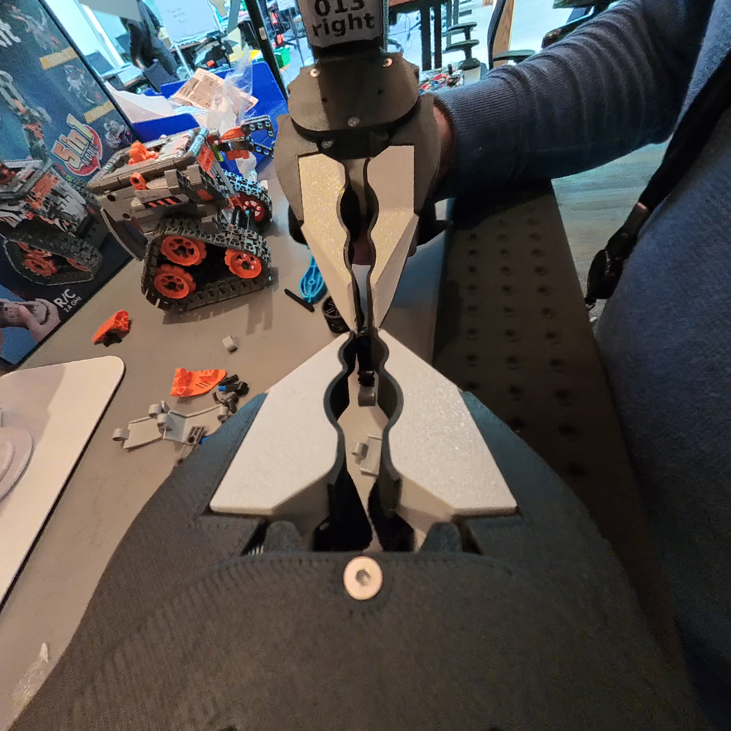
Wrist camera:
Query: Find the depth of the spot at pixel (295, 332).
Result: 0.27 m
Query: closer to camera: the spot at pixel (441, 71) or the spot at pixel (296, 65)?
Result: The spot at pixel (441, 71)
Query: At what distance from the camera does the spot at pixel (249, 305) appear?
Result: 0.31 m
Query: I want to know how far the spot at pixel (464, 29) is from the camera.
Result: 2.44 m
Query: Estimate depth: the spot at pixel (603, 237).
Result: 1.66 m
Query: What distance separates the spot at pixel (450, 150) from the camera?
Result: 0.24 m
